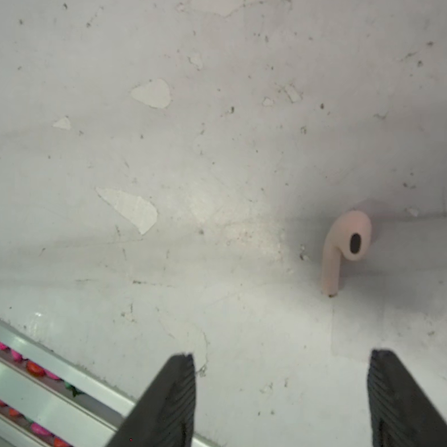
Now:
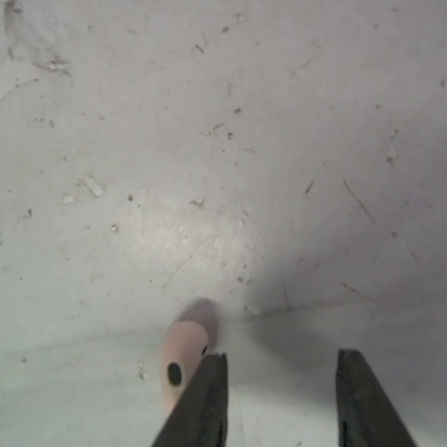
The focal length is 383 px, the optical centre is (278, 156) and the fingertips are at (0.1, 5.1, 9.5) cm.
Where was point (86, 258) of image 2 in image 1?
[273, 152]
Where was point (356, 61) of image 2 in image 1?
out of view
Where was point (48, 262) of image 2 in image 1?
[239, 152]
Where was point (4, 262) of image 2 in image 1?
[201, 148]
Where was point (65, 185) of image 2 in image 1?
[267, 90]
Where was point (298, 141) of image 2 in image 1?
out of view
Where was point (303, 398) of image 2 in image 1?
[442, 294]
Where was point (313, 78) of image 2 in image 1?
out of view
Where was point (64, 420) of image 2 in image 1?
[225, 287]
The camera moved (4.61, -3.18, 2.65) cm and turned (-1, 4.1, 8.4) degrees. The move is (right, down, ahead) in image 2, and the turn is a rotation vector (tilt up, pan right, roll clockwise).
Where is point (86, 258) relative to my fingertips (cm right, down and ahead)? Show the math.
Match in image 1: (273, 152)
Lens distortion: small
With the camera's turn undone = (273, 152) rotated by (1, -4.1, -8.4) degrees = (245, 148)
Disparity in x = 245 − 86 = 159 px
Pixels from centre = 245 − 278 = -33 px
Depth = (focal length × move right − pixels from centre × move ahead) ÷ disparity = (383 × 4.61 − (-33) × 2.65) ÷ 159 = (1765.63 − (-87.45)) ÷ 159 = 1853.08 ÷ 159 = 11.7 cm
Right of the camera ≈ -5.9 cm
Down from the camera ≈ 2.9 cm
Offset = (right, down, depth) − fingertips = (-5.9, 2.9, 11.7) − (0.1, 5.1, 9.5) = (-6.0, -2.2, 2.2) cm
Would the fingertips close on that exact spot? no
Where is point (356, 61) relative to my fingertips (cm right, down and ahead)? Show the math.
Match in image 1: out of view, so can't triangulate
Estimated depth ≈ 9.6 cm
Right of the camera ≈ 2.0 cm
Down from the camera ≈ -2.2 cm
Offset = (right, down, depth) − fingertips = (2.0, -2.2, 9.6) − (0.1, 5.1, 9.5) = (1.9, -7.3, 0.1) cm
Would the fingertips close on that exact spot? no
